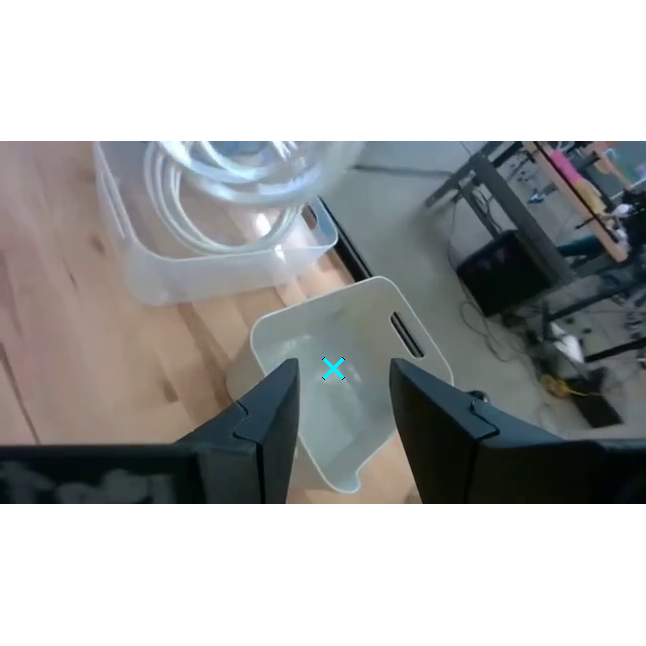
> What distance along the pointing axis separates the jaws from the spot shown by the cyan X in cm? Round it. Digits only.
22
